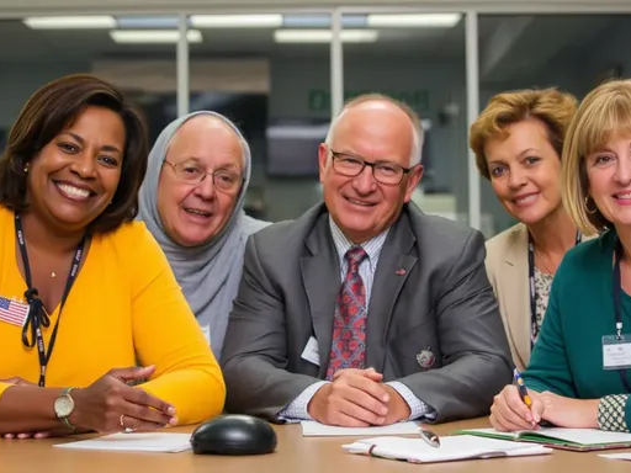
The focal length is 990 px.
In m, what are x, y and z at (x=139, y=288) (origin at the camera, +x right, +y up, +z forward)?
(-0.43, -0.13, 2.43)

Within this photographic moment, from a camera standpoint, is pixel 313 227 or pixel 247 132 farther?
pixel 247 132

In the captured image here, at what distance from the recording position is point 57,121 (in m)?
2.33

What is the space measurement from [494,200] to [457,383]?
4970 mm

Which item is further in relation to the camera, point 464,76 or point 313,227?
point 464,76

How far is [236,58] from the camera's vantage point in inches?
294

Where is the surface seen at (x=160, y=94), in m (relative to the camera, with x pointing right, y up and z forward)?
(-1.16, 1.07, 7.42)

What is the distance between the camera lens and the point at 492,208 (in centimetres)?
719

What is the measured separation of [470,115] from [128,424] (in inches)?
224

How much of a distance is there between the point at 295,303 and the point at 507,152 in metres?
0.92

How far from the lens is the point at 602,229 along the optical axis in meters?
2.32

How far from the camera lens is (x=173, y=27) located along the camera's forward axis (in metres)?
7.39

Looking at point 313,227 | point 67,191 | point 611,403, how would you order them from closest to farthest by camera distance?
1. point 611,403
2. point 67,191
3. point 313,227

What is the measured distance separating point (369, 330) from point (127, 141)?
31.3 inches

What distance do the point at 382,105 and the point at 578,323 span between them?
959 millimetres

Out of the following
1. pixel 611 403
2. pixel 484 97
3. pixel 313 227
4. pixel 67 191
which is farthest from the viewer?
pixel 484 97

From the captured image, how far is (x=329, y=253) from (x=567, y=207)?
72 centimetres

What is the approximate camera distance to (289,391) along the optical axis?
7.72 feet

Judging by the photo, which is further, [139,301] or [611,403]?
[139,301]

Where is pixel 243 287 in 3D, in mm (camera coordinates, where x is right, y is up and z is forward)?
(-201, -143, 2763)

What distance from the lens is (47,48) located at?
746cm

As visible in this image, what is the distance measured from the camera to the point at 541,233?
314cm

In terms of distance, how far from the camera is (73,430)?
1.94m
